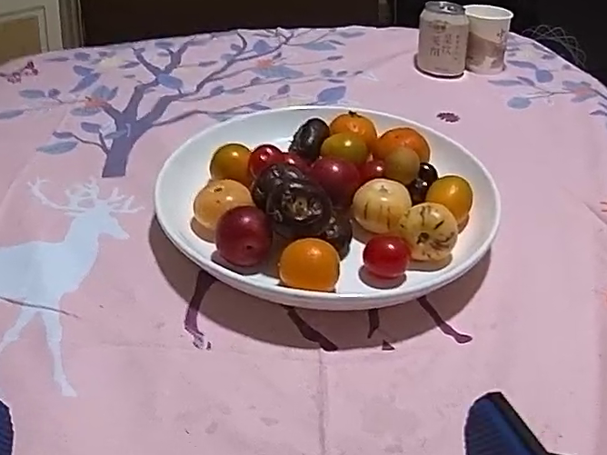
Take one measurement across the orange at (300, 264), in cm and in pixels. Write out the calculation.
Real size ≈ 3.8 cm
Endpoints: (278, 264), (339, 264)
Size in the image = 339 - 278 = 61 px
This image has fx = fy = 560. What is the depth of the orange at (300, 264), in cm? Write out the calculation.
Distance from the camera = focal length × real size / size in the image = 560 × 3.8 / 61 = 34.9 cm
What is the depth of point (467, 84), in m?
0.66
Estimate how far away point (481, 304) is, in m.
0.35
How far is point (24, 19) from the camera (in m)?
1.38
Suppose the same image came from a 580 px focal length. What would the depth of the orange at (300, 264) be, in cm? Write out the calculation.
Distance from the camera = focal length × real size / size in the image = 580 × 3.8 / 61 = 36.1 cm
